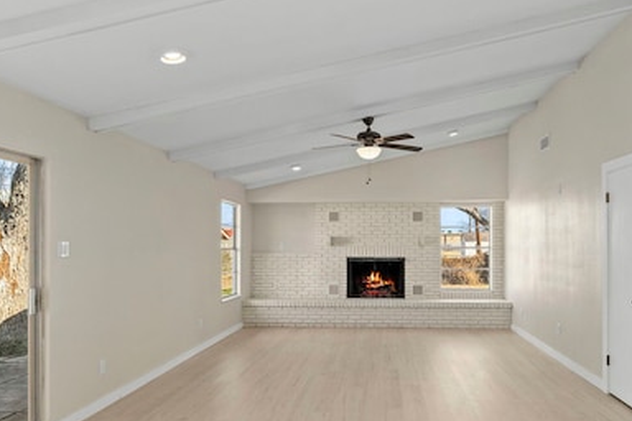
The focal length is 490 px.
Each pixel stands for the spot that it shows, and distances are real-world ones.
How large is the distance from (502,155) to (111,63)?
6.62 metres

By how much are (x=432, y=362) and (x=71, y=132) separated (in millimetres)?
4225

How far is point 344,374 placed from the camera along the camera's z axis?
5061 mm

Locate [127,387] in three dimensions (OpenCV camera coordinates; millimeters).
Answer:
(-1695, 1620, 4541)

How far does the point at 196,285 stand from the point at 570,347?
4466mm

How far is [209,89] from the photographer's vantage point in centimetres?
382

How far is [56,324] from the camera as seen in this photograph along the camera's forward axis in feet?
11.9

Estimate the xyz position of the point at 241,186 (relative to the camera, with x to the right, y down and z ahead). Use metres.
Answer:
(-1.20, -0.36, 8.34)

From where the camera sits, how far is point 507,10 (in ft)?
11.2

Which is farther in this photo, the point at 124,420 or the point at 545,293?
the point at 545,293

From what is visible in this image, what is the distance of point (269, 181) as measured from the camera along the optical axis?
8.51 metres

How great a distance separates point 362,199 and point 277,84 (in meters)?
4.90

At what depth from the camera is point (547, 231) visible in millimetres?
5943

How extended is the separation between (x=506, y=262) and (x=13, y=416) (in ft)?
23.5

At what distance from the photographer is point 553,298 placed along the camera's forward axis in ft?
18.6

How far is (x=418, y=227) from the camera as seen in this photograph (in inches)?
343

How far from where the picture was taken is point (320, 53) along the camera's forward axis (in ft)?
11.6

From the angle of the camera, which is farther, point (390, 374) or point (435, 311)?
point (435, 311)

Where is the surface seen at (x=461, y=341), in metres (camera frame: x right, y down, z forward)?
(2.09, 1.87, 6.76)

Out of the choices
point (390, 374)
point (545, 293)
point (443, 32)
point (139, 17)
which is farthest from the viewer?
point (545, 293)

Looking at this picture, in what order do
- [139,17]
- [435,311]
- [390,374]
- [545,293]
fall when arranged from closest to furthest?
[139,17] < [390,374] < [545,293] < [435,311]

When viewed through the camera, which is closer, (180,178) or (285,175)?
(180,178)

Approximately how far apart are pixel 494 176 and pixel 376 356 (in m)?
3.96
